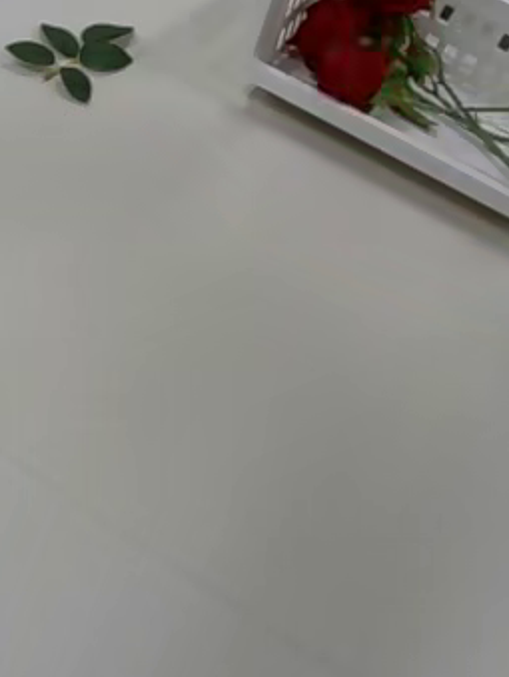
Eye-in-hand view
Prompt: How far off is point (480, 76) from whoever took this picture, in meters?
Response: 0.900

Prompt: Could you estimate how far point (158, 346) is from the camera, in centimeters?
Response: 52.6

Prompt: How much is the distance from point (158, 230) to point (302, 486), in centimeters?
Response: 22.5

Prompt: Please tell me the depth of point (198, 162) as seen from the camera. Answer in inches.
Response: 26.3

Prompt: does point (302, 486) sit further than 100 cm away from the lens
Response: No.

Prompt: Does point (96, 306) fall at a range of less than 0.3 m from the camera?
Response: No.

